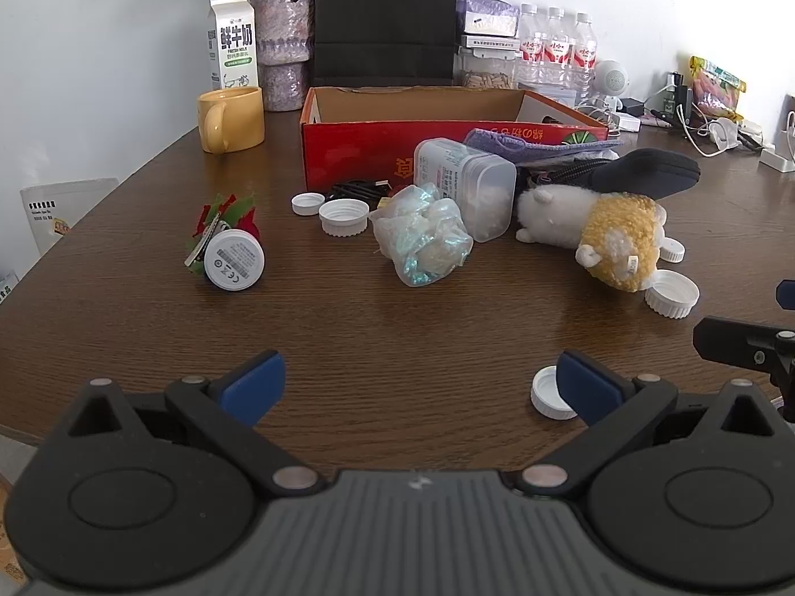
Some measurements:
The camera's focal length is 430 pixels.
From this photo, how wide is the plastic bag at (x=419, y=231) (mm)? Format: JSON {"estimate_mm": 56}
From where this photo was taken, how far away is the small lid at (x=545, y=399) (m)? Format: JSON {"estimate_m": 0.190}
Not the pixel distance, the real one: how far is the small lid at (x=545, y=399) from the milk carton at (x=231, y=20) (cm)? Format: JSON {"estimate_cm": 71.7}
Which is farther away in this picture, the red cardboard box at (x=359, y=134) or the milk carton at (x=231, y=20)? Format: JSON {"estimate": "milk carton"}
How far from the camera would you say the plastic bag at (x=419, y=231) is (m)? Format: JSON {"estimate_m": 0.257}
